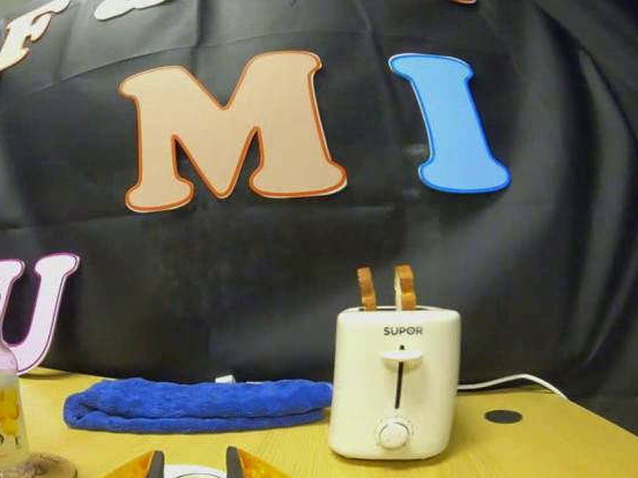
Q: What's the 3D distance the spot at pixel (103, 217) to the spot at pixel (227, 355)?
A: ~41.0 cm
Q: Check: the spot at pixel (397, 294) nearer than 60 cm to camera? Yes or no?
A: yes
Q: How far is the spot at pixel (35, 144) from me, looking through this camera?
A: Its depth is about 69.4 cm.
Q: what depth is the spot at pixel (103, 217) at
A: Estimated at 66.5 cm.
